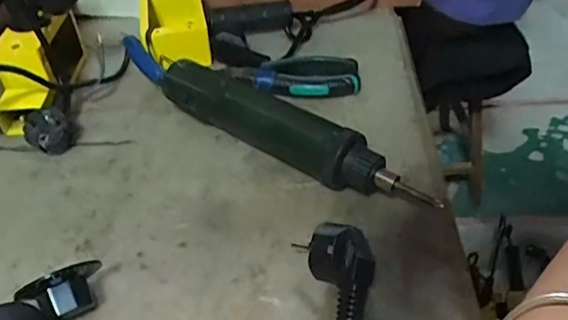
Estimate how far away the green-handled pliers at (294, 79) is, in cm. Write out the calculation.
Edge pixels: (226, 70), (358, 70)
Real span across the line of sight: about 11.9 cm
Apparent span = 358 - 226 = 132 px
Focal length: about 530 px
Distance = focal length * real span / apparent span = 530 * 11.9 / 132 = 47.8 cm
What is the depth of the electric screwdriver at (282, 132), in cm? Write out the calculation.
Edge pixels: (126, 50), (442, 208)
Real span across the line of sight: about 27.7 cm
Apparent span = sqrt((442 - 126)^2 + (208 - 50)^2) = 353 px
Distance = focal length * real span / apparent span = 530 * 27.7 / 353 = 41.6 cm
